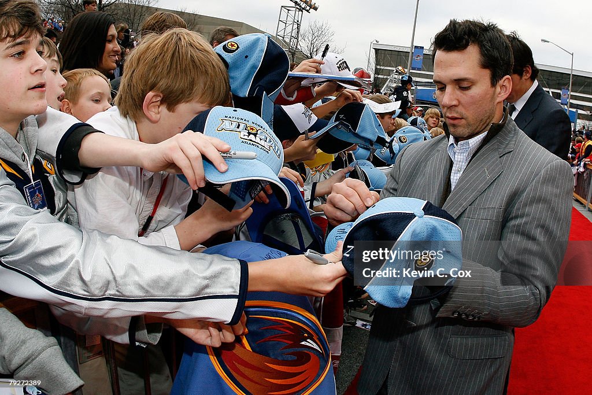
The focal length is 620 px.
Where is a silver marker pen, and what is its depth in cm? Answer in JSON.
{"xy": [239, 155], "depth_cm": 93.0}
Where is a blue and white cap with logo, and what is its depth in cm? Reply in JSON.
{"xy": [407, 249], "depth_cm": 95.4}
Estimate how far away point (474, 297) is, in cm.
118.3
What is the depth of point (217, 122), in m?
0.991
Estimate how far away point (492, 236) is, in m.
1.282
